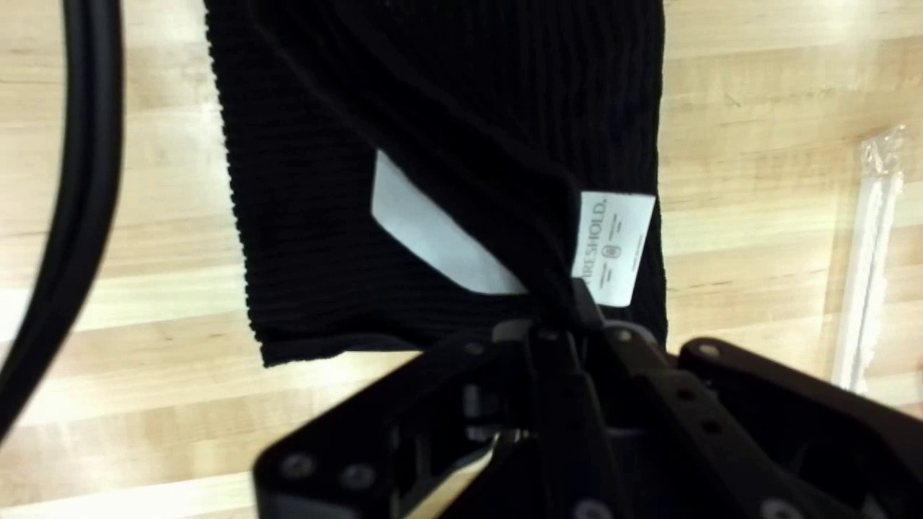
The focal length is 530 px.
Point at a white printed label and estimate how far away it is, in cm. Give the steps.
Position in the image: (614, 244)
Edge pixels: (576, 244), (642, 252)
Apparent span = √((642 - 576)² + (252 - 244)²) = 66 px
Physical span ≈ 2.1 cm
Distance = focal length · physical span / apparent span = 530 · 2.1 / 66 = 16.9 cm
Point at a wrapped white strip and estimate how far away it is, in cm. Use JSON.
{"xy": [869, 267], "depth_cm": 30.8}
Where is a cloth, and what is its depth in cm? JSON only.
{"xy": [311, 238], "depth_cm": 24.3}
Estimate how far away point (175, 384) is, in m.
0.293
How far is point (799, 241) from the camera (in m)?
0.305
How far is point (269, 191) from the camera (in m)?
0.236
